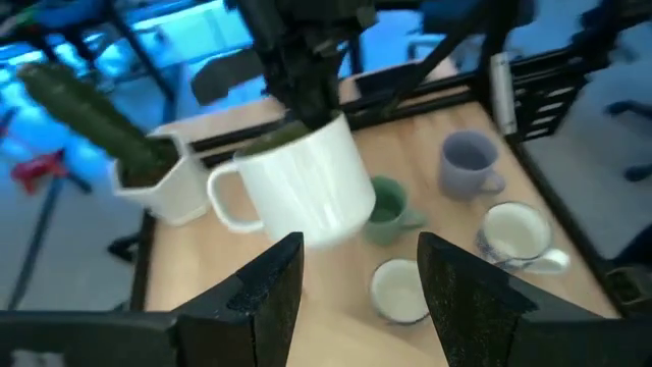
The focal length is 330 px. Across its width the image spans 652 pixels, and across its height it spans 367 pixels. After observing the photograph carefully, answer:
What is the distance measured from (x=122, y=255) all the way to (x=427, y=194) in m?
0.604

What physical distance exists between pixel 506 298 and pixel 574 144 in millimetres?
1942

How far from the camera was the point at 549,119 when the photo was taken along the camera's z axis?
0.797m

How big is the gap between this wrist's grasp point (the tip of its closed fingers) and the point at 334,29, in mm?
217

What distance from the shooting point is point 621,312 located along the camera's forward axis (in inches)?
17.79

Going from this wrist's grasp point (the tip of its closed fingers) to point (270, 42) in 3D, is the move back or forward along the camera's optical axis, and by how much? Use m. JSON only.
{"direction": "forward", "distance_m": 0.149}

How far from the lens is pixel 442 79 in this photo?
75.3cm

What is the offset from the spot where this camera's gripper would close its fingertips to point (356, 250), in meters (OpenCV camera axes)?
(0.037, 0.092, 0.466)

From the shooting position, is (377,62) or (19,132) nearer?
(377,62)

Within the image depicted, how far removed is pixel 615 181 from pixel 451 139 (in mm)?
1397

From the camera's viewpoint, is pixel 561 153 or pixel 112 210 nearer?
pixel 561 153

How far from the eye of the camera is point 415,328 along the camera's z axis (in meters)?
0.490

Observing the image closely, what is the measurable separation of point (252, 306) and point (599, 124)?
211.2 cm

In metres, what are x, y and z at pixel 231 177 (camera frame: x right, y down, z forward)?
(-0.211, -0.019, 0.717)

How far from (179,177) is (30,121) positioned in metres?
3.056

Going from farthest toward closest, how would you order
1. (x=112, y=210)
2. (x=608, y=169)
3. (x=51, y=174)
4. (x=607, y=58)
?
(x=51, y=174) → (x=112, y=210) → (x=608, y=169) → (x=607, y=58)

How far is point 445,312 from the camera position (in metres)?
0.085

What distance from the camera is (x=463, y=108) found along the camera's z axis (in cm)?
71.6

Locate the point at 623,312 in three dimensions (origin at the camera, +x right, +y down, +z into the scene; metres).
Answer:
(0.407, 0.173, 0.450)

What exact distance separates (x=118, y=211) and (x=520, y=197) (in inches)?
84.41

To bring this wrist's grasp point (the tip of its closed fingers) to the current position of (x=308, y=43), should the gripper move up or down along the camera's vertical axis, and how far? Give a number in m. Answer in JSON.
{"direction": "up", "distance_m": 0.134}

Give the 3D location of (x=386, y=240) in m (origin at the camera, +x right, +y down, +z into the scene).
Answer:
(0.094, 0.087, 0.539)

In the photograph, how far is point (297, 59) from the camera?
0.264 m

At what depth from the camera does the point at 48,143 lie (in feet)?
8.061

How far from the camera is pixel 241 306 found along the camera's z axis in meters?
0.060

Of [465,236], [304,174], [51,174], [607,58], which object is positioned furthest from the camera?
[51,174]

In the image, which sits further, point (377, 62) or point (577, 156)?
point (377, 62)
